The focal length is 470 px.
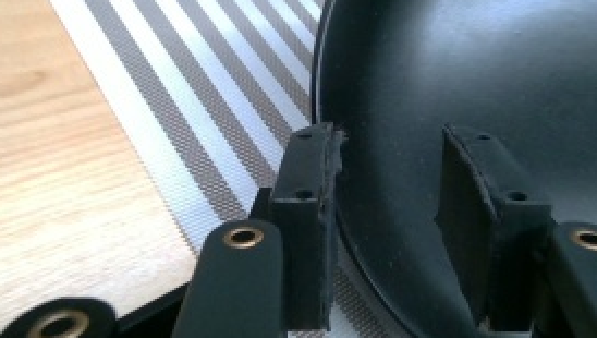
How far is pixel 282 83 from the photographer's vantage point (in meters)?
0.247

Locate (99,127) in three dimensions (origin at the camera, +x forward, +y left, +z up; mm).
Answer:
(195, 79, 17)

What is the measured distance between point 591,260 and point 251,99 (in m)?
0.189

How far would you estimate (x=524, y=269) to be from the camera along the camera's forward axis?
2.89 inches

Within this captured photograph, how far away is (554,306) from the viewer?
67 millimetres

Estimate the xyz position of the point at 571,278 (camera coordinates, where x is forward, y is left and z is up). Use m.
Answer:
(0.059, -0.036, -0.014)

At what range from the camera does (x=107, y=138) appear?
0.194 m

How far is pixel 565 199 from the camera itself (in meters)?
0.182

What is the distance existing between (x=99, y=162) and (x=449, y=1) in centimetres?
15.1

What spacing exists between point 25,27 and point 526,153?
0.718ft

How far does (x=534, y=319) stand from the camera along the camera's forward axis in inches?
2.91

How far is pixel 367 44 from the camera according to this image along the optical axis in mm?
173

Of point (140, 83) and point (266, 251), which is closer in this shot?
point (266, 251)

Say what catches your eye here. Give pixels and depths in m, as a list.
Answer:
- plate [556,40]: 0.185 m

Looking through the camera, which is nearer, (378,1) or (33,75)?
(378,1)

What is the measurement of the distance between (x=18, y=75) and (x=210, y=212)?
0.310ft

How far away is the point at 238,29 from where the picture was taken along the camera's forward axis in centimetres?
26.1

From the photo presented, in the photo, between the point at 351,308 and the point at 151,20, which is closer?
the point at 351,308
